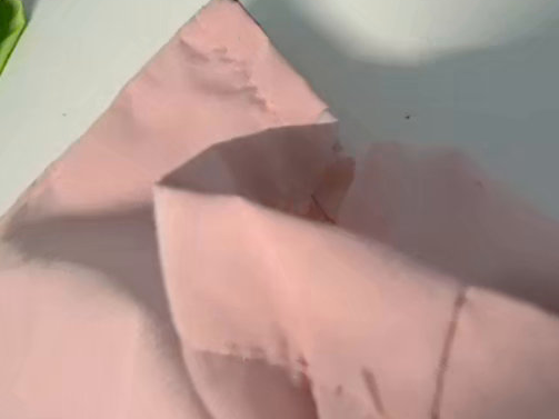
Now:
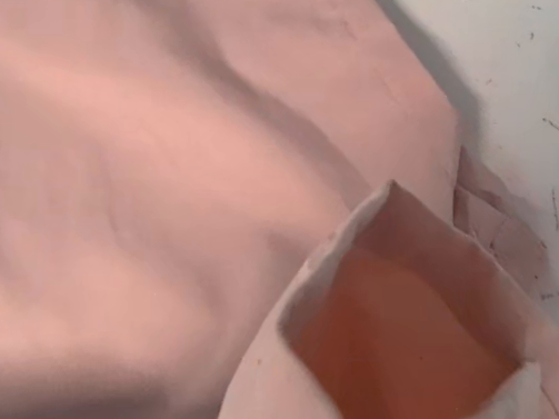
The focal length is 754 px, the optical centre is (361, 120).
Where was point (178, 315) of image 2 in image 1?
out of view
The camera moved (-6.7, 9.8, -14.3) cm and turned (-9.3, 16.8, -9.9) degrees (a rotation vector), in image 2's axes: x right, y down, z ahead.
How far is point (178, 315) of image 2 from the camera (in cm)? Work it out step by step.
Same point in image 1: out of view, so can't triangulate
Estimated depth: about 33.0 cm
